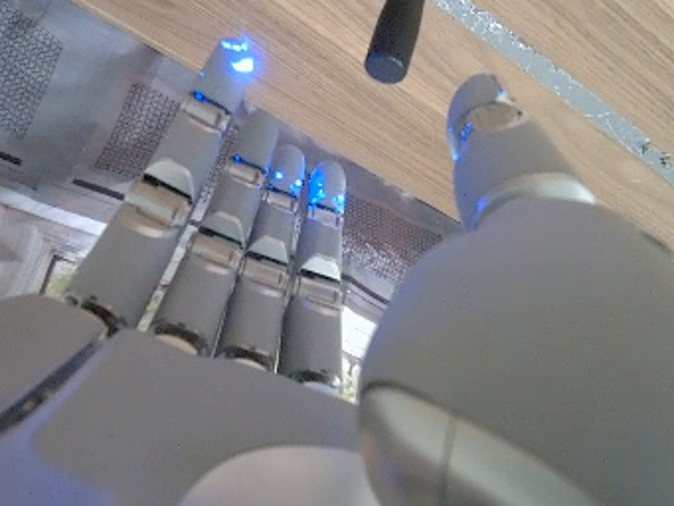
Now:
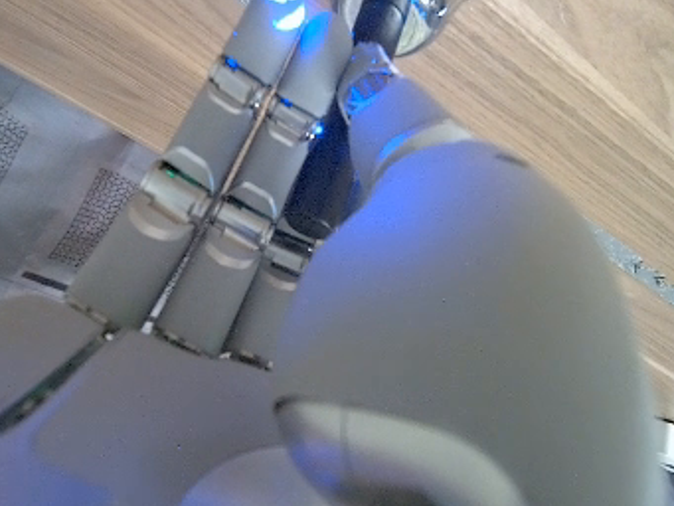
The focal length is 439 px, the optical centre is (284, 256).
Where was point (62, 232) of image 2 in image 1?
[103, 143]
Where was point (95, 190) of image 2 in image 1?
[130, 104]
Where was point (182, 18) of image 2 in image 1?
out of view
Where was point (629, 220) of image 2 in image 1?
[640, 98]
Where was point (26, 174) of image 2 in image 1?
[65, 89]
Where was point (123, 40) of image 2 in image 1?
out of view
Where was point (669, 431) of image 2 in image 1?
hidden
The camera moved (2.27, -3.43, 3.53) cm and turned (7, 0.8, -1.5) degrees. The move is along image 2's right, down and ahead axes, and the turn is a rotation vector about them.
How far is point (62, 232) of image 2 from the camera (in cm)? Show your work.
Match in image 1: (103, 143)
Lens distortion: small, but non-square pixels can throw off triangulation
Estimated depth: about 40.8 cm
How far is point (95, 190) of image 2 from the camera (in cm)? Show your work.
Match in image 1: (130, 104)
Lens distortion: small, but non-square pixels can throw off triangulation
Estimated depth: about 43.0 cm
